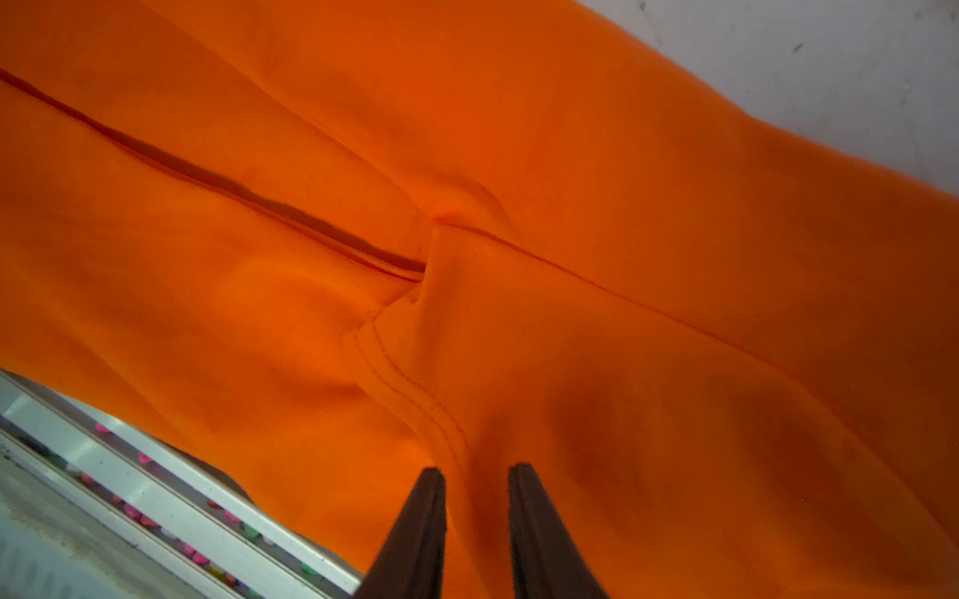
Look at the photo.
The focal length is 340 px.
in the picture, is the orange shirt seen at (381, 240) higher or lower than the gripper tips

In the picture, the orange shirt seen at (381, 240) appears higher than the gripper tips.

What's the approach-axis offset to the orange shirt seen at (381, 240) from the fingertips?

Something like 6.0 cm.

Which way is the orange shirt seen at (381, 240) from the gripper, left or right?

I'd say left.

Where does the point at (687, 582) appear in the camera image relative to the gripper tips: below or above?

In the camera image, the point at (687, 582) is below the gripper tips.

